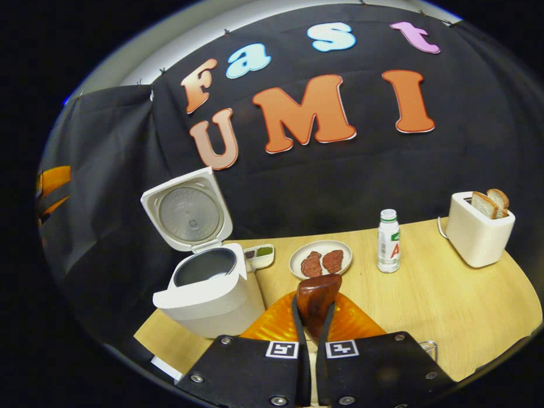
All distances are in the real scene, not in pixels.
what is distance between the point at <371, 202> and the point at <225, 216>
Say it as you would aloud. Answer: fifty-seven centimetres
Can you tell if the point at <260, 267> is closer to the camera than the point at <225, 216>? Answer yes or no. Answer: no
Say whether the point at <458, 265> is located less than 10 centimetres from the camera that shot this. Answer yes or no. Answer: no
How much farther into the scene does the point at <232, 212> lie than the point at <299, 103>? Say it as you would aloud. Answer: thirty-six centimetres
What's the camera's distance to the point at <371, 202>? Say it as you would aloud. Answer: seventy centimetres
